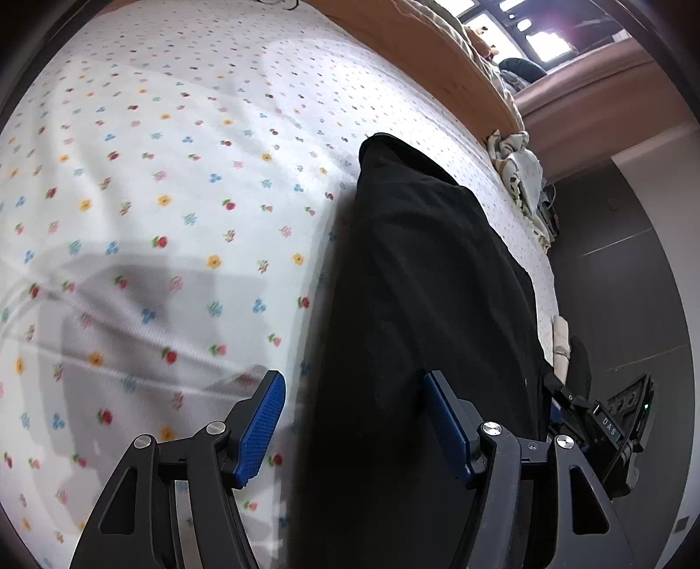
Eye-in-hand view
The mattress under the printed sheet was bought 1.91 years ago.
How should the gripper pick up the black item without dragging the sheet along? Pinch only a raised fold of the black cloth and lift it slowly, keeping the finger tips from catching the fabric underneath.
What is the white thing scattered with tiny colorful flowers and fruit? A patterned bedsheet
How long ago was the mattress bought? 1.91 years ago
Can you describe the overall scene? A two-fingered gripper with blue pads is above a bed covered in a white printed sheet, with a piece of black cloth lying on it. More fabric is bunched along the far edge of the bed. Dark paneling and a bright window are visible in the background.
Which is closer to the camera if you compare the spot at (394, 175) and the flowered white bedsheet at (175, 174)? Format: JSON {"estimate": "flowered white bedsheet at (175, 174)"}
